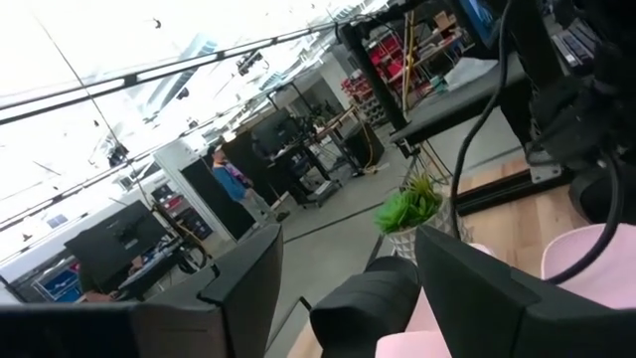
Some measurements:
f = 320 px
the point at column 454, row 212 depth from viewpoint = 0.591 metres.
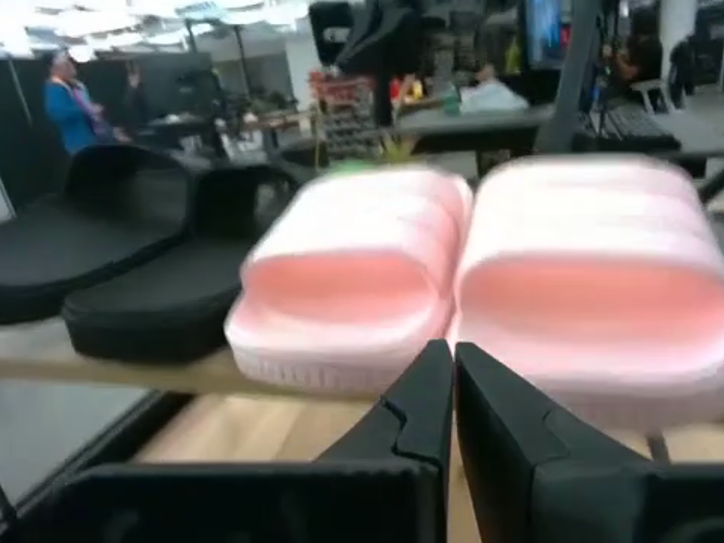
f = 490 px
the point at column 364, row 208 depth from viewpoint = 0.239 metres.
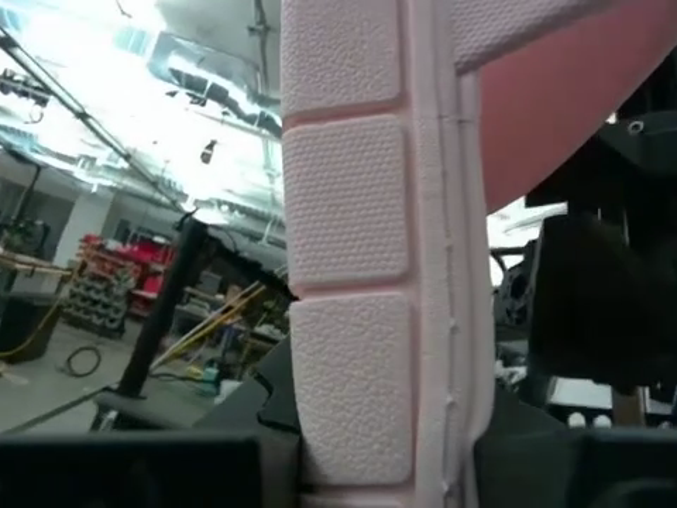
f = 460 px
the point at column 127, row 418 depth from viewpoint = 0.059 metres.
